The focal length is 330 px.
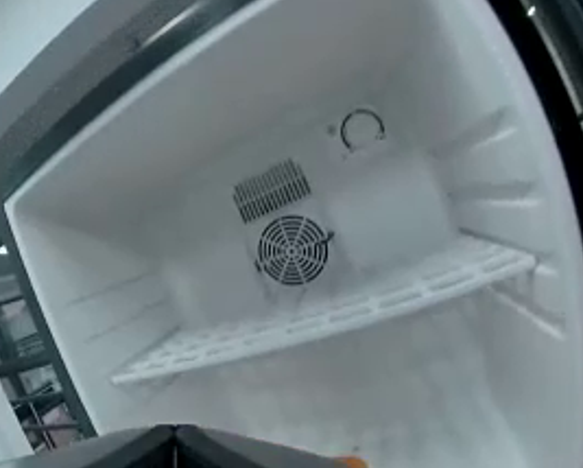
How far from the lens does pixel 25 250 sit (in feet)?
0.756

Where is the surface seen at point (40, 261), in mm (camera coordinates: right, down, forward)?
(-227, 21, 243)

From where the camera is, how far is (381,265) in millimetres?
362

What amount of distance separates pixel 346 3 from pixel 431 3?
4.9 cm

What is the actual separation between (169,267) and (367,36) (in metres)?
0.332

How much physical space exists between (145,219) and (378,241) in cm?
27.4

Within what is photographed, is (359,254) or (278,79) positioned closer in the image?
(278,79)

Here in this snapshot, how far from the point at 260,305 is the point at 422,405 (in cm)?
23.1

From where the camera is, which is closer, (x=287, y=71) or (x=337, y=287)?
(x=287, y=71)

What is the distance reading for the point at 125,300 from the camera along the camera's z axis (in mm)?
323

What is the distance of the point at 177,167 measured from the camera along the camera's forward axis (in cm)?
31.2

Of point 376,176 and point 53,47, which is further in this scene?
point 53,47

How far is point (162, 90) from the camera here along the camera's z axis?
19.1 cm

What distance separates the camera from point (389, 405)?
1.268 feet

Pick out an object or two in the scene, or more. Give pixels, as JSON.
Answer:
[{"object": "wire shelf", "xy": [319, 318]}]

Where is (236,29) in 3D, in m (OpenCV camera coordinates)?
(-0.024, -0.116, 0.174)

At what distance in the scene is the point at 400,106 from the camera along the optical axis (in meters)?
0.329

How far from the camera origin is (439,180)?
330 mm
